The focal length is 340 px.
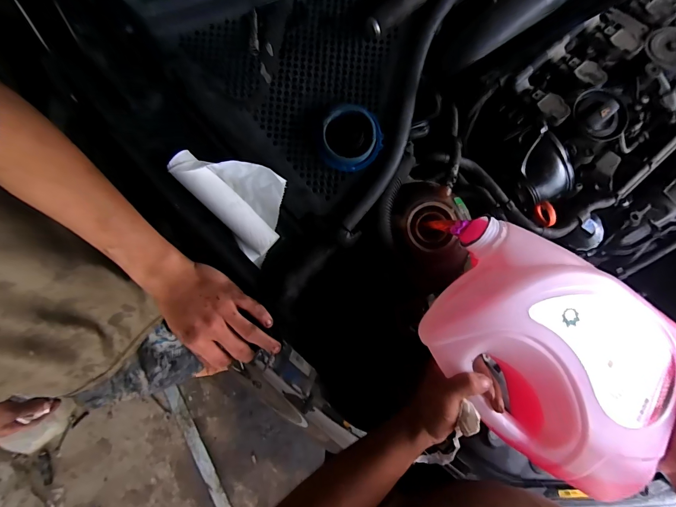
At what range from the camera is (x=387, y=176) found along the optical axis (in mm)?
412

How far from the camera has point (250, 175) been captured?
0.427 m

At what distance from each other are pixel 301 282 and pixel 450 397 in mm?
209

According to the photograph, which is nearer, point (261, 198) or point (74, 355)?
point (261, 198)

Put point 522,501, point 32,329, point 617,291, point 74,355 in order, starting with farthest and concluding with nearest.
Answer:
point 74,355
point 32,329
point 617,291
point 522,501

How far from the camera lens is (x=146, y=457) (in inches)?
47.19

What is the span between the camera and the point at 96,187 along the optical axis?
32.3cm

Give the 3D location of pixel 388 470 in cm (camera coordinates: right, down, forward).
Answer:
(5.3, 23.0, 36.5)

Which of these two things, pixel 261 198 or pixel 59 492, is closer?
pixel 261 198

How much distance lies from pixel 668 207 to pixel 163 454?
1.543 m

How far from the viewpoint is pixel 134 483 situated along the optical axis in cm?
121.4

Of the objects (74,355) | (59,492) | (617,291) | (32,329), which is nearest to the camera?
(617,291)

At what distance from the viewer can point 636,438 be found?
0.356 m

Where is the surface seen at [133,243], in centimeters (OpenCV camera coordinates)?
(-20.5, -1.1, 34.2)

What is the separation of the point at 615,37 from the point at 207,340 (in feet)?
2.490

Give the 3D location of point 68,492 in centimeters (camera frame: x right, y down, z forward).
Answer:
(-93.4, 82.9, 119.9)

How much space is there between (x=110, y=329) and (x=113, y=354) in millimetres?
52

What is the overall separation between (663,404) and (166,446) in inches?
54.41

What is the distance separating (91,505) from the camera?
47.74 inches

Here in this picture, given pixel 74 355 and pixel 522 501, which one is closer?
pixel 522 501

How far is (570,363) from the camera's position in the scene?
347 mm

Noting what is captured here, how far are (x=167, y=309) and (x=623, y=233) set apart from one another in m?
0.681

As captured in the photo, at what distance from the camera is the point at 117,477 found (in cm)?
121.1
